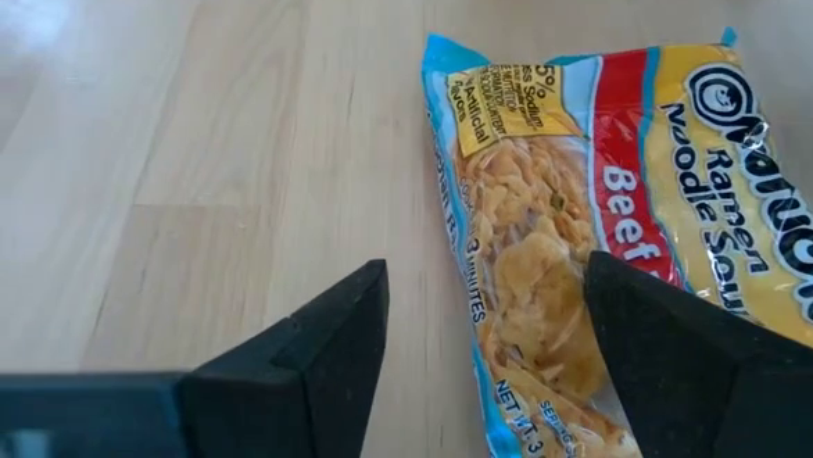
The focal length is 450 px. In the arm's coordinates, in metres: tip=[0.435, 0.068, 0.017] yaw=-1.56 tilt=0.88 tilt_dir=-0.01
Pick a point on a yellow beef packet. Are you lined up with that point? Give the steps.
Yellow beef packet: pixel (626, 224)
Spot straight below the gripper: (484, 287)
Error right in the picture ≈ 0.036 m
Error up in the picture ≈ 0.016 m
Picture right, in the arm's axes = (cos(yaw), sin(yaw)) = (cos(-1.56), sin(-1.56)) = (0.011, -1.000)
Picture up, in the arm's axes = (-sin(yaw), cos(yaw)) = (1.000, 0.011)
Move = error right * picture right + error up * picture up = 0.036 * (0.011, -1.000) + 0.016 * (1.000, 0.011) = (0.016, -0.036) m
Target = tip + move = (0.435, 0.068) + (0.016, -0.036) = (0.451, 0.032) m
Distance to move = sqrt(0.016^2 + (-0.036)^2) = 0.039 m
Lined up (within 0.02 m)? 0.039 >= 0.02, so no
